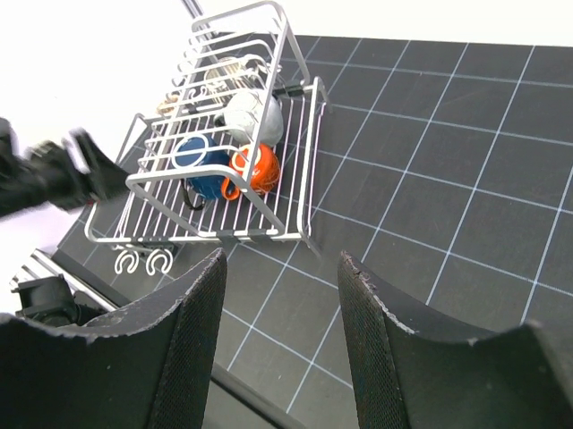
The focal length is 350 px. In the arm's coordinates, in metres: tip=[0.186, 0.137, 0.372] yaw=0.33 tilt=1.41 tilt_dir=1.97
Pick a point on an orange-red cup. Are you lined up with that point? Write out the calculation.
Orange-red cup: pixel (265, 176)
Going straight down, the gripper lands at: (387, 362)
Error right in the picture ≈ -0.144 m
Error up in the picture ≈ 0.269 m
Picture right, in the arm's axes = (cos(yaw), sin(yaw)) = (cos(0.33), sin(0.33)) = (0.946, 0.324)
Picture up, in the arm's axes = (-sin(yaw), cos(yaw)) = (-0.324, 0.946)
Move = error right × picture right + error up × picture up = -0.144 × (0.946, 0.324) + 0.269 × (-0.324, 0.946) = (-0.223, 0.208) m
Goal = tip + move = (0.186, 0.137) + (-0.223, 0.208) = (-0.037, 0.345) m
Distance to move = √((-0.223)² + 0.208²) = 0.305 m
Lined up (within 0.02 m)? 0.305 ≥ 0.02, so no
